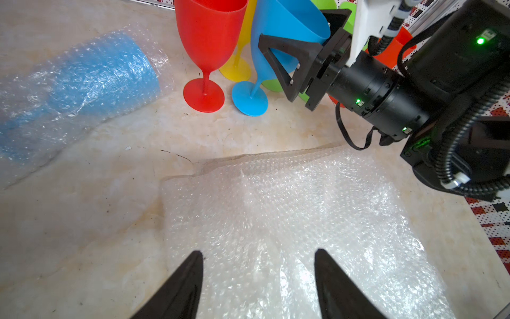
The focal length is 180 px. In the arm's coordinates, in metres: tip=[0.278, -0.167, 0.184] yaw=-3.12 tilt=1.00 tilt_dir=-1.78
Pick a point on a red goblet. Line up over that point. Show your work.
Red goblet: pixel (210, 36)
Going straight down, the gripper lands at: (214, 259)
Gap right in the image ≈ -0.048 m
Gap up in the image ≈ 0.212 m
Image right, in the arm's axes = (cos(yaw), sin(yaw)) = (cos(-3.12), sin(-3.12)) = (-1.000, -0.022)
Image up, in the arm's axes = (-sin(yaw), cos(yaw)) = (0.022, -1.000)
Move = gap right × image right + gap up × image up = -0.048 × (-1.000, -0.022) + 0.212 × (0.022, -1.000) = (0.053, -0.211) m
Target = tip + move = (0.278, -0.167) + (0.053, -0.211) = (0.331, -0.378) m
Distance to move = √(0.053² + (-0.211)²) = 0.218 m
Lined up before the move (within 0.02 m)? 0.218 ≥ 0.02, so no
